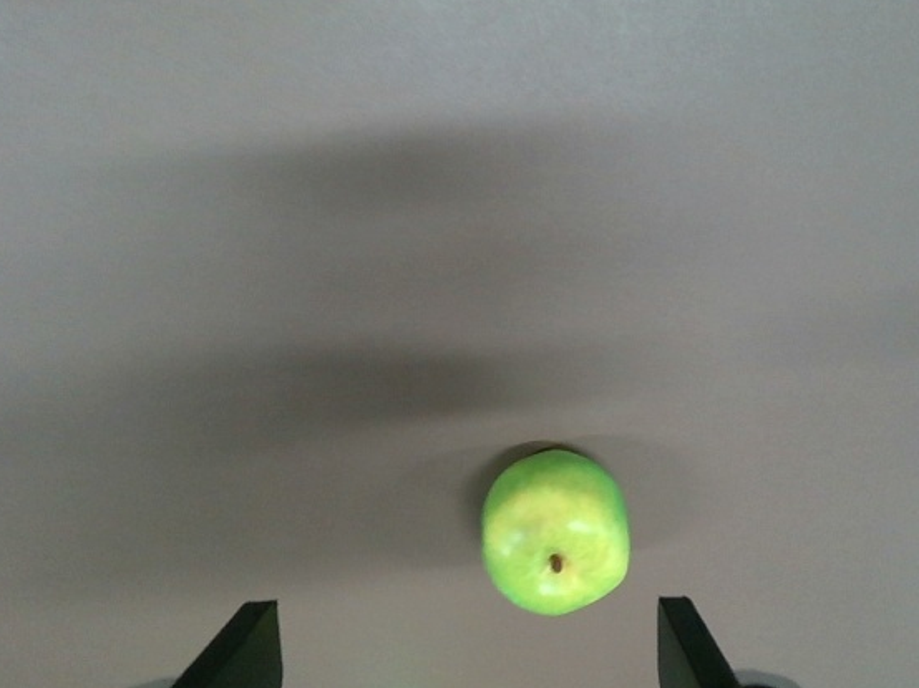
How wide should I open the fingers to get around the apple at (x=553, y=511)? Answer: 0.074 m
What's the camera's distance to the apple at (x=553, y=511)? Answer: 0.319 m
